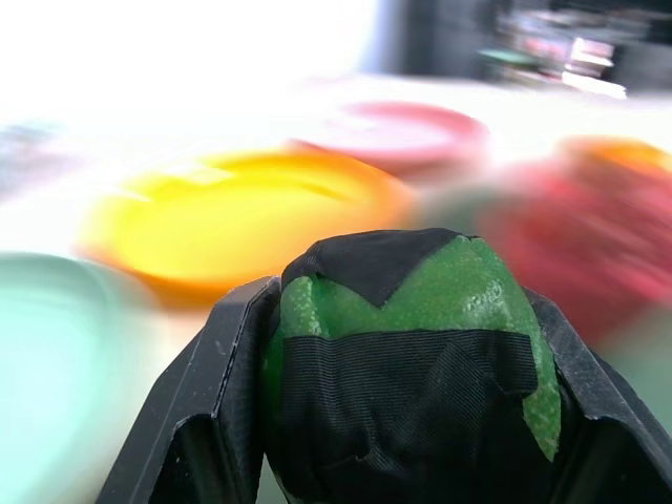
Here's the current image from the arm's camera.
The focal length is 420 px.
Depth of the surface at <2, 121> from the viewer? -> Looks like 47.9 cm.
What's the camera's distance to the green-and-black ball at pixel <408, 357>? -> Looks like 6.3 cm.
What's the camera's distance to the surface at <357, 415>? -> Roughly 6.2 cm from the viewpoint.
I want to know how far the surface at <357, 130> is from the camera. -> The camera is 47.8 cm from the surface at <357, 130>.
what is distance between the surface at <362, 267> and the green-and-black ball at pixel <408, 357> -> Around 1.8 cm.
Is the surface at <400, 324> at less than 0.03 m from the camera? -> no
